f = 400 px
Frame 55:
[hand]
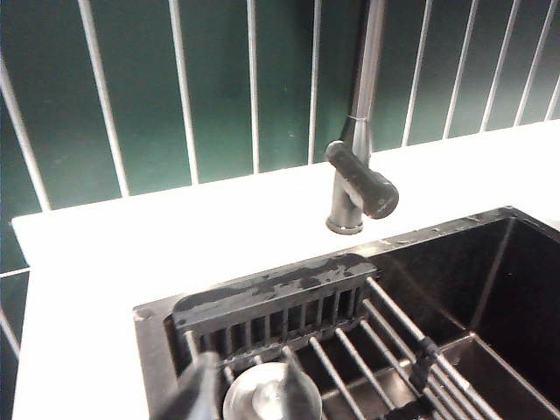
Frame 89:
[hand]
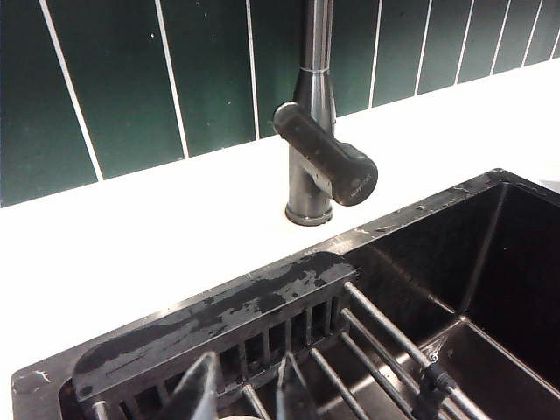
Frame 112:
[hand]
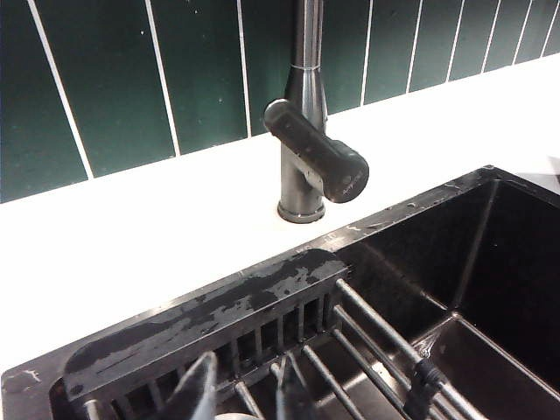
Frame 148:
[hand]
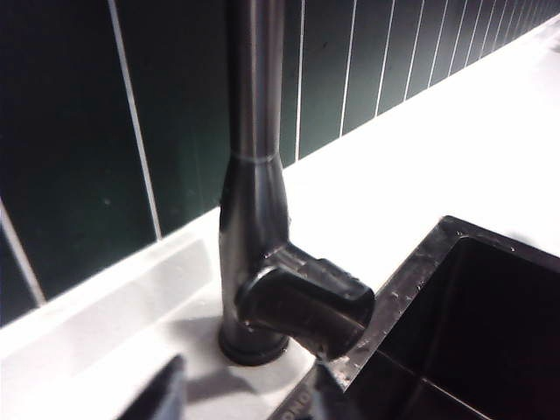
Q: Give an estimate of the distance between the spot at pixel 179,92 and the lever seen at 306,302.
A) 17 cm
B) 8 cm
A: A
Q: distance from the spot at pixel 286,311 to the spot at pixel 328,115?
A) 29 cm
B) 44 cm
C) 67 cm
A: A
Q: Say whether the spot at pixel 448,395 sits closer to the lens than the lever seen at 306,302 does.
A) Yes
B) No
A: B
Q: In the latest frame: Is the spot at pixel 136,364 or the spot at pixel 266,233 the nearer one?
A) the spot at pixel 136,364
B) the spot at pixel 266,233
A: B
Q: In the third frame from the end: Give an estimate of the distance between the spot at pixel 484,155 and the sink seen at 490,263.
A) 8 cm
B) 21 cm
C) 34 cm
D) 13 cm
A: D
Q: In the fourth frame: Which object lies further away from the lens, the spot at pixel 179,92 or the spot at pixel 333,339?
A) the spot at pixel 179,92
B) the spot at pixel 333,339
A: A
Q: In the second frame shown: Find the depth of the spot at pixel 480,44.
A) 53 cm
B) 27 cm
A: A
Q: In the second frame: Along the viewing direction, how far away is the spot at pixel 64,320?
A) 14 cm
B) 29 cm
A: B
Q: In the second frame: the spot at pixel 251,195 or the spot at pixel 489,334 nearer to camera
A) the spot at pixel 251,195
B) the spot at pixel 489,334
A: A
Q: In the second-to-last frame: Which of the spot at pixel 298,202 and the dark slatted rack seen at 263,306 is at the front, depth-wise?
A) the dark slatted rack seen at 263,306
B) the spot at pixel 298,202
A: A
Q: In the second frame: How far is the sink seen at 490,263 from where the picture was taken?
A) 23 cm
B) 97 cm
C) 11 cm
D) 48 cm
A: D
